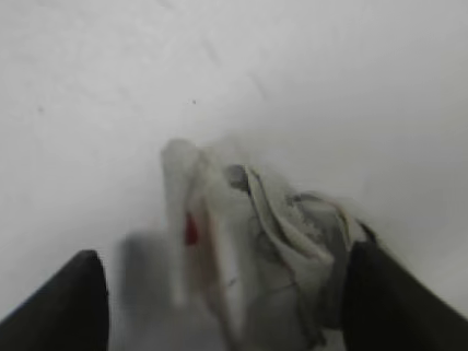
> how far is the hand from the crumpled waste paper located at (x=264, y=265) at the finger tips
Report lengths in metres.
0.011
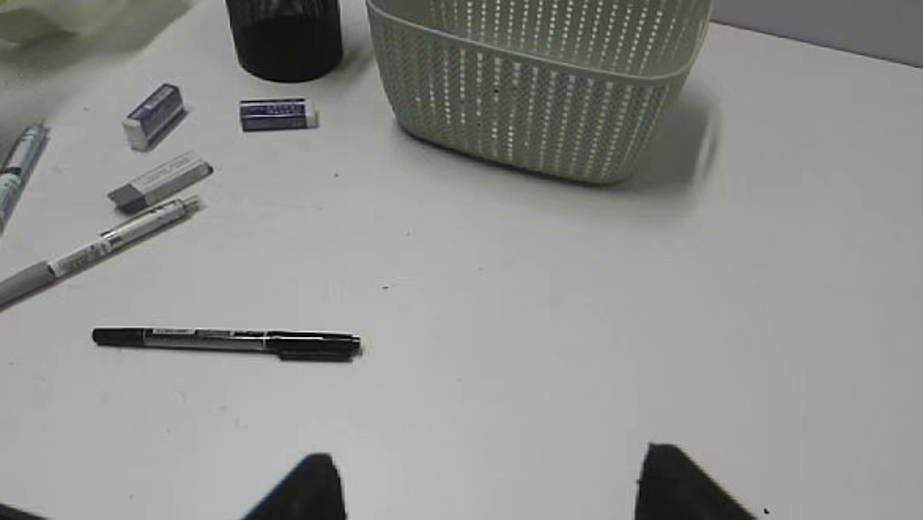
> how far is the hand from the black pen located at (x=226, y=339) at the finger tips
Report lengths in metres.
0.321
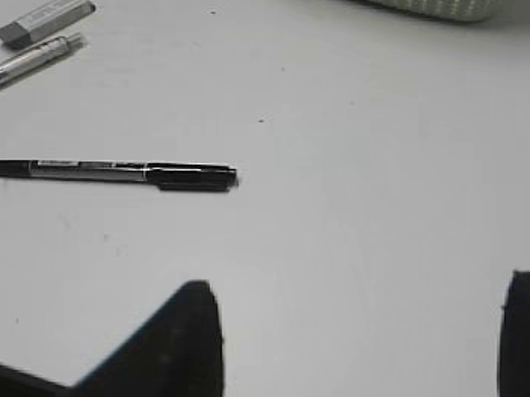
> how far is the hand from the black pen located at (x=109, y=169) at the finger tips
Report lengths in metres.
0.322
